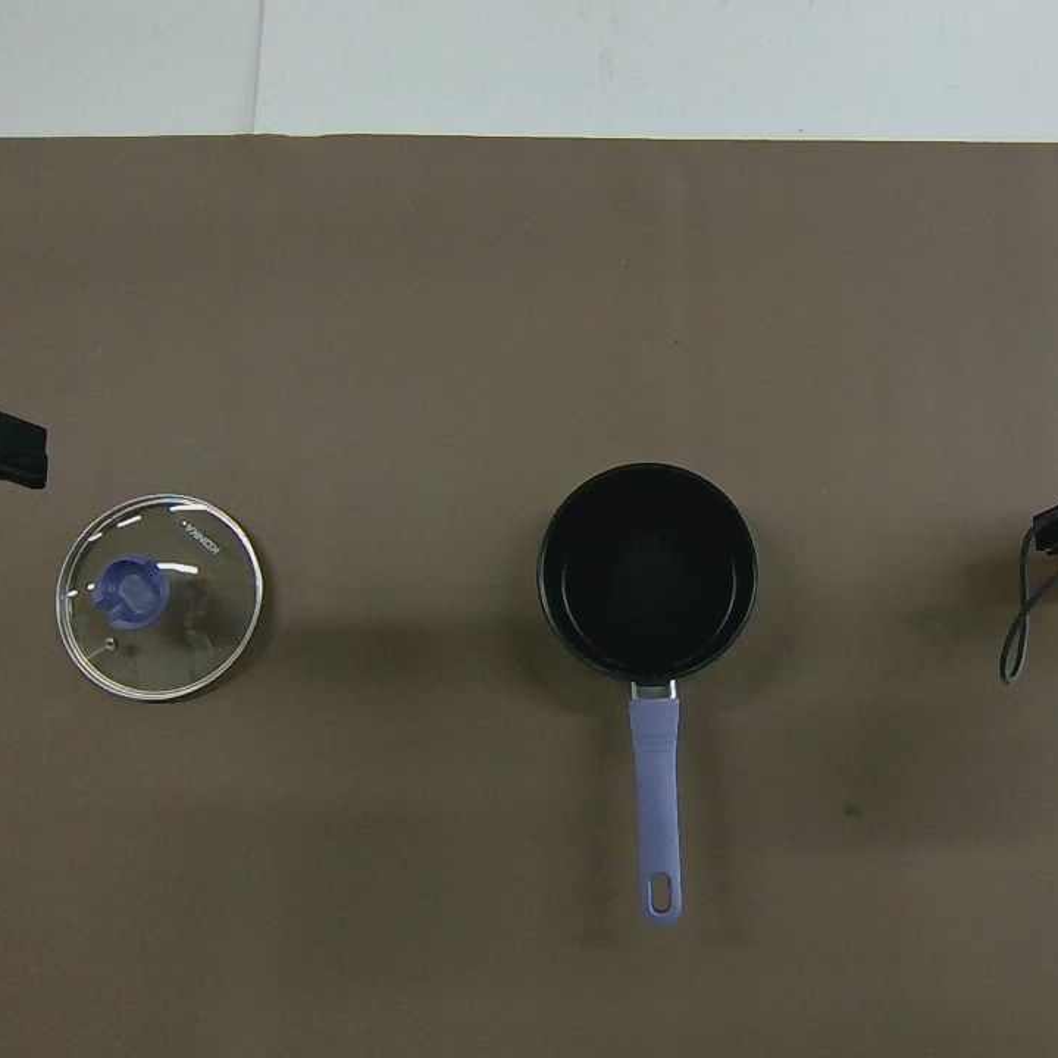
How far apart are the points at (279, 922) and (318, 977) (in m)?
0.055
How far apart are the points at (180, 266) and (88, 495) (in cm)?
21.9
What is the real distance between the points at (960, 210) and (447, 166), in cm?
47.3
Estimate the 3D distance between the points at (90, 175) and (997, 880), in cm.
102.1
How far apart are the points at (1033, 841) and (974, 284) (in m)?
0.493
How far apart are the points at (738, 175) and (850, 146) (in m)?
0.108
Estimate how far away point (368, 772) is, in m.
0.852
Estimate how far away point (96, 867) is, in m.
0.822
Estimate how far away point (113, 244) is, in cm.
91.7
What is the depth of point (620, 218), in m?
0.925
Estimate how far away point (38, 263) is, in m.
0.912
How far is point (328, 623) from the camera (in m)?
0.863
